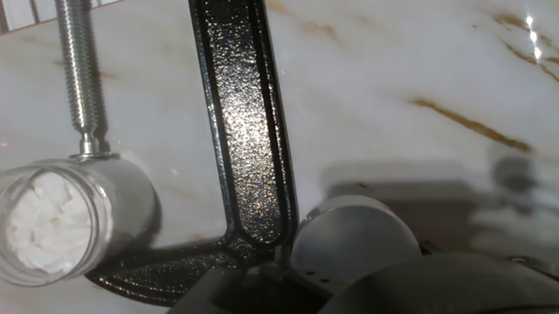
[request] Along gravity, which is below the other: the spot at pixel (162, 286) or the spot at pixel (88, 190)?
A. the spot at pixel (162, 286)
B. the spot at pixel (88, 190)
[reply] A. the spot at pixel (162, 286)
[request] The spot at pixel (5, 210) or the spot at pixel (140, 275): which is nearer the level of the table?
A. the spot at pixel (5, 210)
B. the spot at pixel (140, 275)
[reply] B. the spot at pixel (140, 275)
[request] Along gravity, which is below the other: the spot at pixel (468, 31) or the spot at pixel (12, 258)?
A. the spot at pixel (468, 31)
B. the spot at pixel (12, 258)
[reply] A. the spot at pixel (468, 31)
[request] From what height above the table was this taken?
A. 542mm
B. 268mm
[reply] B. 268mm
